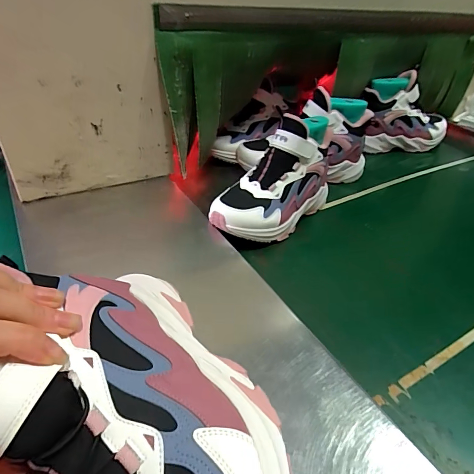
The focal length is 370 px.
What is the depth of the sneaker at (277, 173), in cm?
54.8
